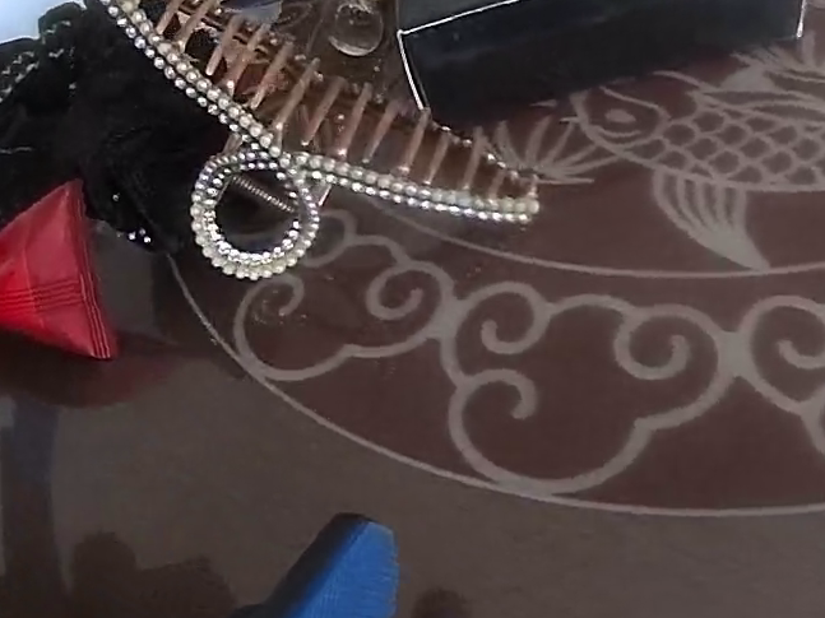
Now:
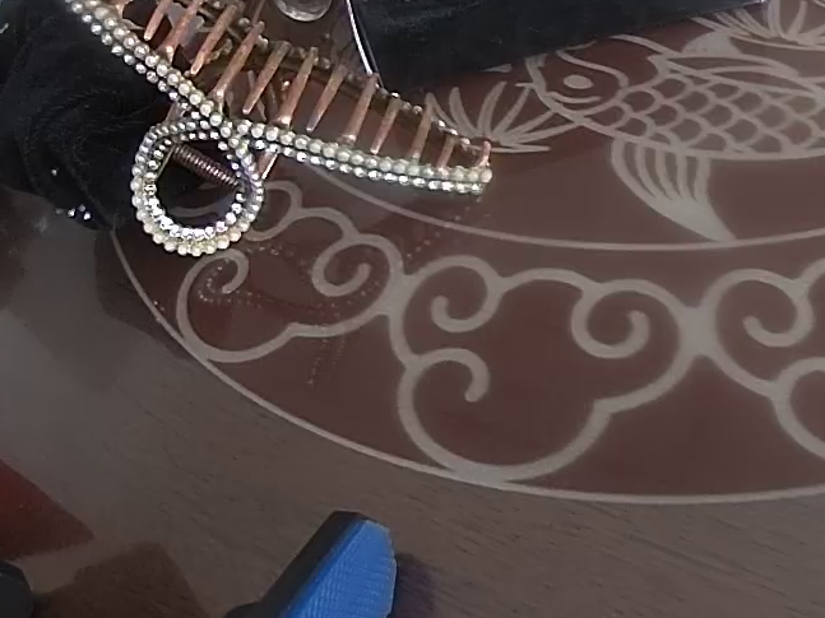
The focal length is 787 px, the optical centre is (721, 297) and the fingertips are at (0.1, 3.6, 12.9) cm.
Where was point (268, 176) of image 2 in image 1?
[324, 205]
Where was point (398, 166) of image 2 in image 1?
[449, 197]
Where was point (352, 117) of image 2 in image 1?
[405, 150]
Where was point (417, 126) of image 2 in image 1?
[467, 159]
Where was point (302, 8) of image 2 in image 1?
[353, 42]
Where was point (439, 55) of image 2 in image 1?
[486, 89]
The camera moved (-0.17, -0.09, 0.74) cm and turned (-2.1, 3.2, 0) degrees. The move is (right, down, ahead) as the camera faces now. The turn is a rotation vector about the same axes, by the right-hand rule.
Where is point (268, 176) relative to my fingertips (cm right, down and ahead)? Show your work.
Match in image 1: (324, 205)
Lens distortion: too large to triangulate
Estimated depth ≈ 16.1 cm
Right of the camera ≈ -10.6 cm
Down from the camera ≈ -2.8 cm
From the fingertips = (right, down, depth) - fingertips = (-10.6, -2.8, 16.1) - (0.1, 3.6, 12.9) = (-10.7, -6.4, 3.2) cm
Between the fingers? no
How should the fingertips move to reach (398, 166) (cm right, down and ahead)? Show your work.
Match in image 1: (449, 197)
Lens distortion: too large to triangulate
Estimated depth ≈ 14.1 cm
Right of the camera ≈ -6.2 cm
Down from the camera ≈ -2.5 cm
From the fingertips = (right, down, depth) - fingertips = (-6.2, -2.5, 14.1) - (0.1, 3.6, 12.9) = (-6.3, -6.1, 1.2) cm
Between the fingers? no
